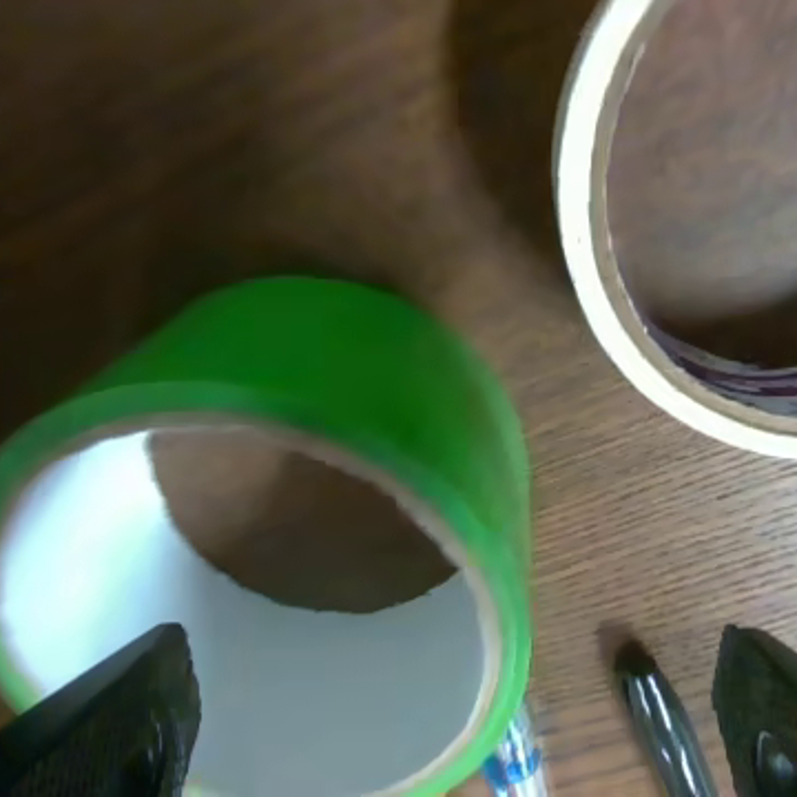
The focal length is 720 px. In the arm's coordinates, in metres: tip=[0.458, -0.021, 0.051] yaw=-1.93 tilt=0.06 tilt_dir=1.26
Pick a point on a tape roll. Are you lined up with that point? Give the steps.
Tape roll: at (361, 705)
Where the gripper would land: (464, 607)
Error right in the image ≈ -0.022 m
Error up in the image ≈ -0.044 m
Image right, in the arm's axes = (cos(yaw), sin(yaw)) = (cos(-1.93), sin(-1.93)) = (-0.352, -0.936)
Image up, in the arm's axes = (-sin(yaw), cos(yaw)) = (0.936, -0.352)
Move = error right × image right + error up × image up = -0.022 × (-0.352, -0.936) + (-0.044) × (0.936, -0.352) = (-0.033, 0.036) m
Goal = tip + move = (0.458, -0.021) + (-0.033, 0.036) = (0.425, 0.015) m
Distance to move = √((-0.033)² + 0.036²) = 0.049 m
Lined up (within 0.02 m)? 0.049 ≥ 0.02, so no
